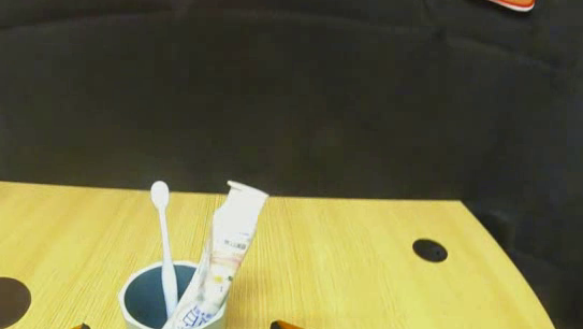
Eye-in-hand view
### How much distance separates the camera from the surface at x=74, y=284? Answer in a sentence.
The distance between the lens and the surface at x=74, y=284 is 0.296 metres.

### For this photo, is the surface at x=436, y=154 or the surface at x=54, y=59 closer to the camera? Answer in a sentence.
Looking at the surface at x=436, y=154 and the surface at x=54, y=59, the camera sits closer to the surface at x=54, y=59.

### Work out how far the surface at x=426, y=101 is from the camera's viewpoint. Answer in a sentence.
In camera coordinates, the surface at x=426, y=101 has a depth of 0.453 metres.

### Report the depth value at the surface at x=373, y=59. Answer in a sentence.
The z-distance from the camera to the surface at x=373, y=59 is 0.421 metres.

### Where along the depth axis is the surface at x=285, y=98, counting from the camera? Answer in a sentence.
The distance between the lens and the surface at x=285, y=98 is 0.448 metres.

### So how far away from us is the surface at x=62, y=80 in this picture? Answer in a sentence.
By my estimate, the surface at x=62, y=80 is 0.411 metres from the camera.

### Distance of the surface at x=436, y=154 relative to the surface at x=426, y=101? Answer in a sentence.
The 3D distance between the surface at x=426, y=101 and the surface at x=436, y=154 comes to 0.099 metres.

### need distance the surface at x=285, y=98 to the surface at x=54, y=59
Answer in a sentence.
The distance from the surface at x=285, y=98 to the surface at x=54, y=59 is 0.341 metres.

